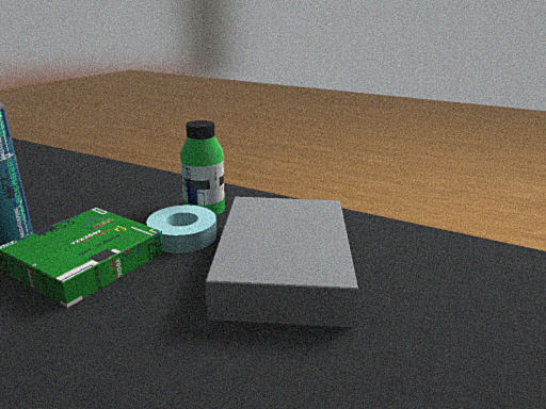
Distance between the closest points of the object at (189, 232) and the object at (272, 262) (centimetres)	1.6
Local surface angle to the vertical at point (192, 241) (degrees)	0
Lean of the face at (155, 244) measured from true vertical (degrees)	0
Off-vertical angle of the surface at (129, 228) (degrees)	90
